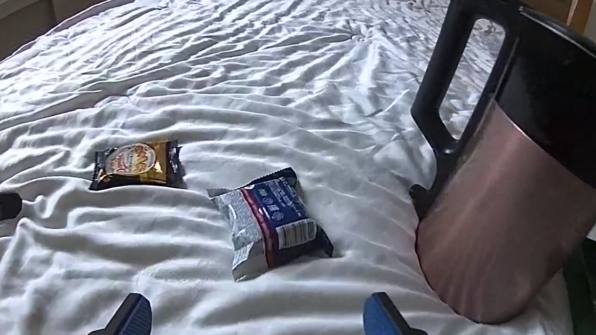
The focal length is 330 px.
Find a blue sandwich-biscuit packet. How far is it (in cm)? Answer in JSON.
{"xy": [274, 230], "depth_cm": 23.1}
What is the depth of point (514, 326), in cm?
21.4
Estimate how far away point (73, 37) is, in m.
0.556
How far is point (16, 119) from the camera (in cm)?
33.6
